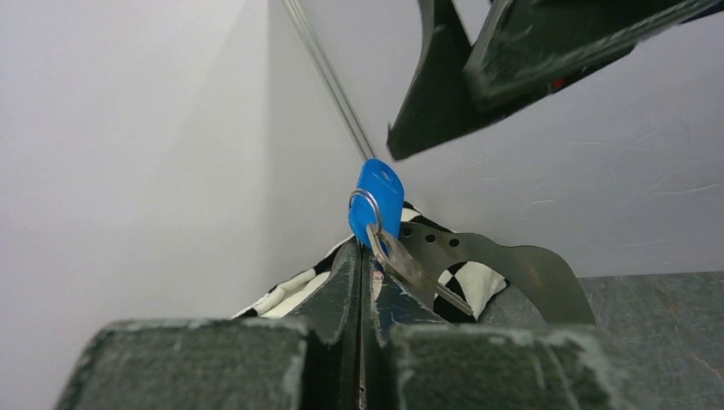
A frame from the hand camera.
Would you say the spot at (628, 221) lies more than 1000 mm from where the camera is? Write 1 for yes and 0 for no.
0
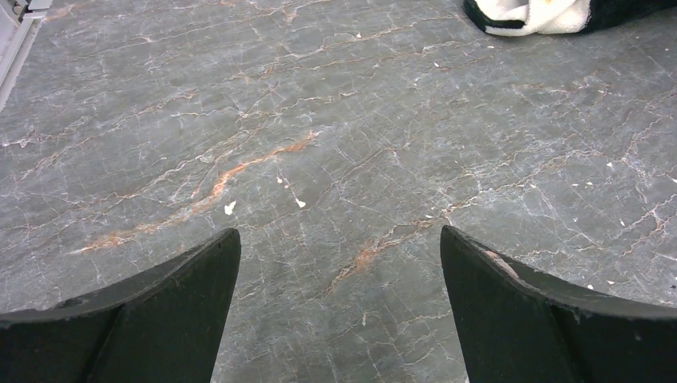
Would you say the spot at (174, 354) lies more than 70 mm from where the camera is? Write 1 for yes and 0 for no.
1
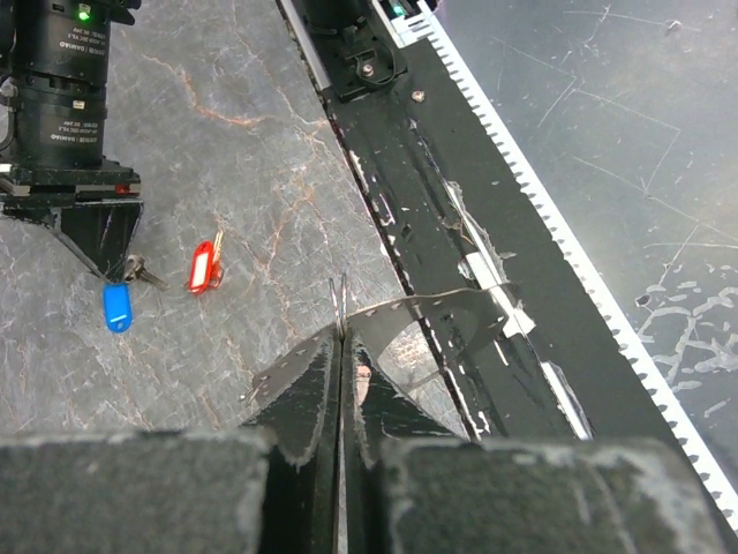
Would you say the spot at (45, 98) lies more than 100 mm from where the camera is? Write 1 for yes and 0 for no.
1
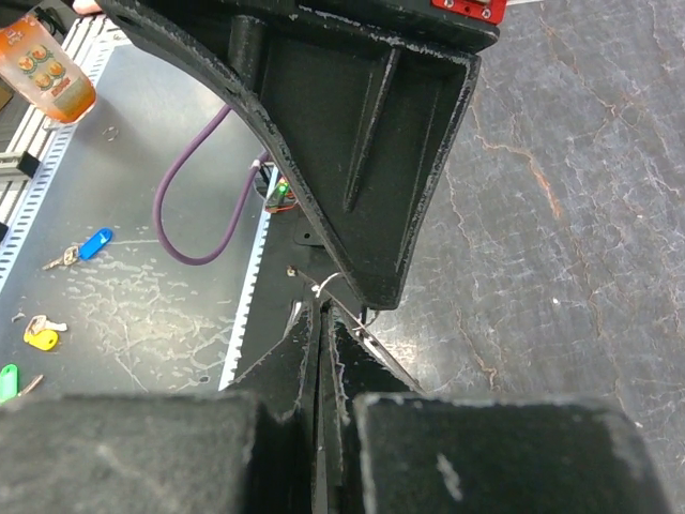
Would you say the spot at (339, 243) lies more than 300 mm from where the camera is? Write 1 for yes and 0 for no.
0
